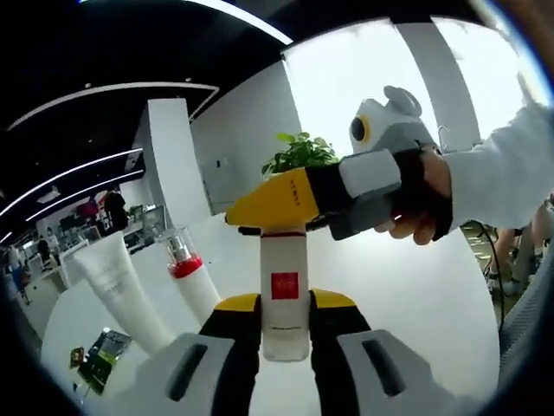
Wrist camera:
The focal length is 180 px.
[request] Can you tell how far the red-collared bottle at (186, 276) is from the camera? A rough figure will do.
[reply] Approximately 0.17 metres.
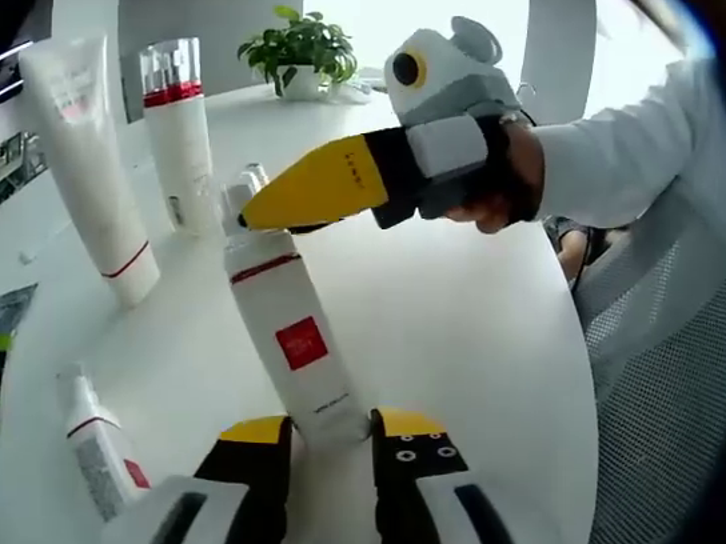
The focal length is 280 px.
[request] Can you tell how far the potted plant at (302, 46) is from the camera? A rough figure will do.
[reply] Approximately 0.63 metres.
